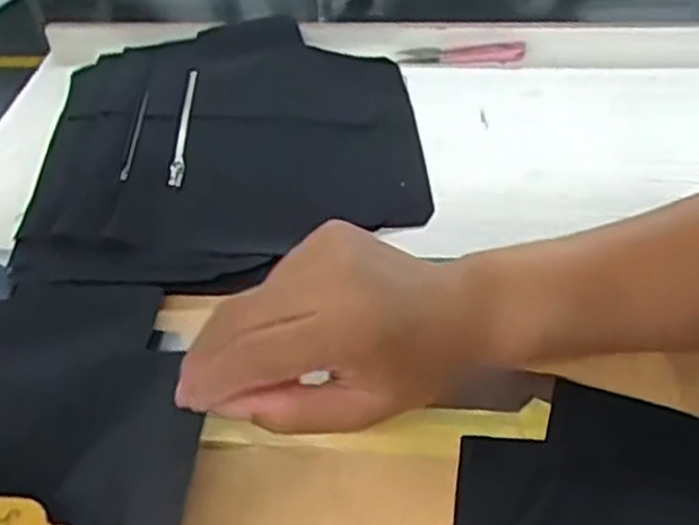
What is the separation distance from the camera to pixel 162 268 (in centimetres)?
43.6

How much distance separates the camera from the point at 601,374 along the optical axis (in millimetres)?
382

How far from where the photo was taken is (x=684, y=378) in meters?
0.39

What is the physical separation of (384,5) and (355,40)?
2115 millimetres

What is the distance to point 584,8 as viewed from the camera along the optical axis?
105.06 inches

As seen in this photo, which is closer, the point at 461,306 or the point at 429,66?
the point at 461,306

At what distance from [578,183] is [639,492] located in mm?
248

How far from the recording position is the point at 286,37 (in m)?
0.65

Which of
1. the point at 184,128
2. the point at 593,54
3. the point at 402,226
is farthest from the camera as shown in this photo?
the point at 593,54

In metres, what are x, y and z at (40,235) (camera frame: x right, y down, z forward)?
(-0.175, -0.015, 0.449)

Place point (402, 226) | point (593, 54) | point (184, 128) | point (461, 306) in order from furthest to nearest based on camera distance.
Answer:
point (593, 54) → point (184, 128) → point (402, 226) → point (461, 306)

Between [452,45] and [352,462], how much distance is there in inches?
15.92

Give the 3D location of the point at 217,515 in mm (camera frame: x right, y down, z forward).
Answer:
(-56, 107, 335)

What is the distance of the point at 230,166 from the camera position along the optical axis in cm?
51.5

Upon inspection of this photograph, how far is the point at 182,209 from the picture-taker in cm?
48.2

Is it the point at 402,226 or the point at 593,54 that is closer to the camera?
the point at 402,226

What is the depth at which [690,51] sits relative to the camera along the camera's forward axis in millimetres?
616

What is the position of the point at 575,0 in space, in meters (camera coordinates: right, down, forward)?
(0.762, -0.884, 2.650)

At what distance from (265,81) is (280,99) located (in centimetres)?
3.0

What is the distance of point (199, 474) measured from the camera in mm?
349

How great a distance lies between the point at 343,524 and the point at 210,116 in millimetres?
326

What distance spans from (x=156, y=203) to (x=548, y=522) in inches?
11.58

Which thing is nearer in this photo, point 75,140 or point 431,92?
point 75,140
